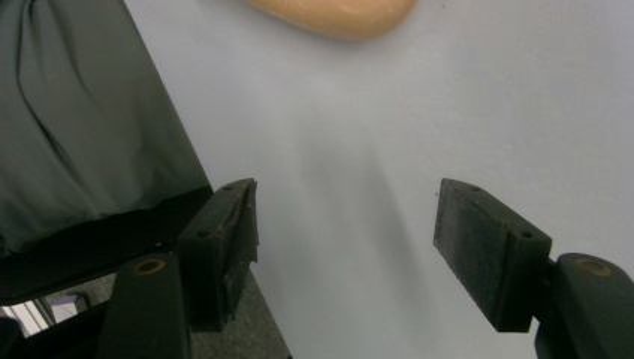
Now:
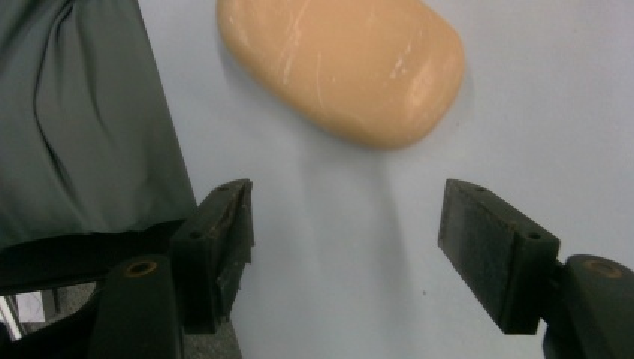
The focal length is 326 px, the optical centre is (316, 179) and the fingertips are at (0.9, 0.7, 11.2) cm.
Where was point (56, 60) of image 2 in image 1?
[32, 34]
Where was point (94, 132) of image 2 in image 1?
[83, 103]
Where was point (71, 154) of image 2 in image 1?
[64, 131]
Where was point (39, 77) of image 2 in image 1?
[19, 54]
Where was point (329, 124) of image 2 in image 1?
[306, 18]
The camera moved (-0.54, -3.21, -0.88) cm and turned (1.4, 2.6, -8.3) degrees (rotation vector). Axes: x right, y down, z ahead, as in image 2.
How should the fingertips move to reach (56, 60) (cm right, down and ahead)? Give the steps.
Same point in image 1: (32, 34)
Lens distortion: small
With the camera's turn undone = (32, 34) rotated by (-1.4, -2.6, 8.3) degrees = (33, -4)
Shift in y = -4 − 60 = -64 px
Pixels from centre = -4 − 179 = -183 px
Depth = (focal length × move down − pixels from centre × move ahead) ÷ shift = (326 × (-3.21) − (-183) × (-0.88)) ÷ (-64) = (-1046.46 − 161.04) ÷ (-64) = -1207.5 ÷ (-64) = 18.9 cm
Right of the camera ≈ -15.3 cm
Down from the camera ≈ -6.9 cm
From the fingertips = (right, down, depth) − fingertips = (-15.3, -6.9, 18.9) − (0.9, 0.7, 11.2) = (-16.2, -7.6, 7.7) cm
If I closed now, would that point be between the fingertips? no
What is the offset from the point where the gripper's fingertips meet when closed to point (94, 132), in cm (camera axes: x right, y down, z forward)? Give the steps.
Same point in image 1: (83, 103)
Lens distortion: small
With the camera's turn undone = (83, 103) rotated by (-1.4, -2.6, 8.3) degrees = (75, 74)
Shift in y = 74 − 132 = -58 px
Pixels from centre = 74 − 179 = -105 px
Depth = (focal length × move down − pixels from centre × move ahead) ÷ shift = (326 × (-3.21) − (-105) × (-0.88)) ÷ (-58) = (-1046.46 − 92.4) ÷ (-58) = -1138.86 ÷ (-58) = 19.6 cm
Right of the camera = (x − centre x) × depth ÷ focal length = (94 − 316) × 19.6 ÷ 326 = -13.3 cm
Down from the camera = (y − centre y) × depth ÷ focal length = (132 − 179) × 19.6 ÷ 326 = -2.8 cm
From the fingertips = (right, down, depth) − fingertips = (-13.3, -2.8, 19.6) − (0.9, 0.7, 11.2) = (-14.2, -3.5, 8.4) cm
If I closed now, would that point be between the fingertips? no
